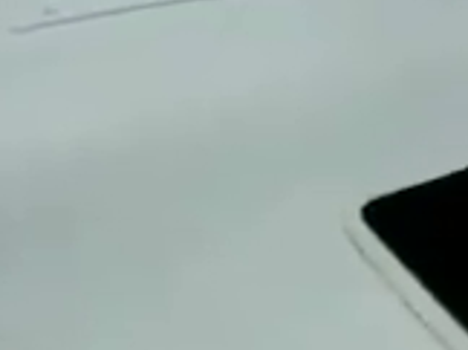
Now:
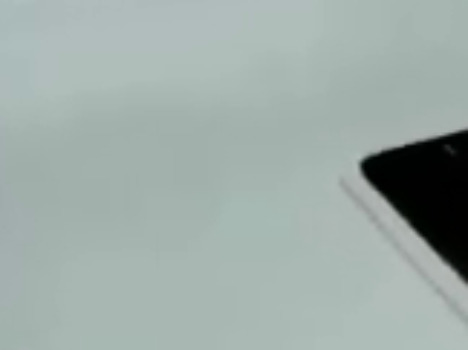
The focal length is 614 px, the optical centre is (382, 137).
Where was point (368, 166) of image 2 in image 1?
[369, 211]
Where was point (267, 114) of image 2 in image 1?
[267, 153]
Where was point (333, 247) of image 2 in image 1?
[335, 294]
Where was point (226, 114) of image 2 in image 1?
[227, 155]
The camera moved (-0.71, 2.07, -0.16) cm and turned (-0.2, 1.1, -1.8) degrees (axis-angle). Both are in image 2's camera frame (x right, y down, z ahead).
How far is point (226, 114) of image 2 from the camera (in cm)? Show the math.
Match in image 1: (227, 155)
Lens distortion: small
Corrected for the turn = (227, 155) rotated by (0.2, -1.1, 1.8) degrees = (214, 148)
Disparity in y = 148 − 114 = 34 px
Pixels from centre = 148 − 137 = 11 px
Depth = (focal length × move down − pixels from centre × move ahead) ÷ disparity = (614 × 2.07 − 11 × (-0.16)) ÷ 34 = (1270.98 − (-1.76)) ÷ 34 = 1272.74 ÷ 34 = 37.4 cm
